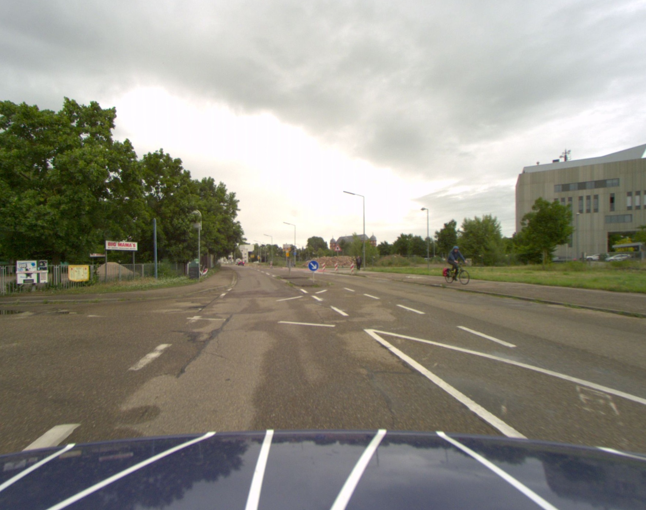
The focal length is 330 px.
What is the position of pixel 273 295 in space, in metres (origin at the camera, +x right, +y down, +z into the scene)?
(-2.36, 1.81, 14.56)

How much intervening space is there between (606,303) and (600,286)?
6.94 m

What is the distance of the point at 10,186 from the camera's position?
44.2 ft

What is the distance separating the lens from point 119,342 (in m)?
6.33

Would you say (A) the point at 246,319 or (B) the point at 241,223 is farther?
(B) the point at 241,223

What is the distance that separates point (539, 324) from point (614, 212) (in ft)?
339

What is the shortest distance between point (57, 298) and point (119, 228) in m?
5.54

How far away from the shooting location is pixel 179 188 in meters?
25.8

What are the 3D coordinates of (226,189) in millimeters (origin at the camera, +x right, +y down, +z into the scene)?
(-15325, -9984, 49483)

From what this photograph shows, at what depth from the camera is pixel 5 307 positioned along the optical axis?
10.6 meters

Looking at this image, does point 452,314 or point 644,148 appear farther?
point 644,148

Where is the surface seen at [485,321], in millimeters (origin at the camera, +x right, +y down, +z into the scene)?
(3849, 1654, 8901)

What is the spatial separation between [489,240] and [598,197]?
51.7 m

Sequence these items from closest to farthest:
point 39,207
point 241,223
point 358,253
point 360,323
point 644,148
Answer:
point 360,323 < point 39,207 < point 241,223 < point 358,253 < point 644,148

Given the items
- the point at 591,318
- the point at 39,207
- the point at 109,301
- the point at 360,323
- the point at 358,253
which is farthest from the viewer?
the point at 358,253

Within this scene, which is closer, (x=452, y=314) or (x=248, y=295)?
(x=452, y=314)

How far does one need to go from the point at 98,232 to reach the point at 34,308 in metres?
5.47

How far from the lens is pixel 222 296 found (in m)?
14.2

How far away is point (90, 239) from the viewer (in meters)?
15.0

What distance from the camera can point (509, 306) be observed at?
11631mm

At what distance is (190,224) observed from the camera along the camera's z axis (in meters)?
22.7

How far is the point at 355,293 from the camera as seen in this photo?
1574 centimetres

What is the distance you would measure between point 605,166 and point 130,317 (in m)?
111
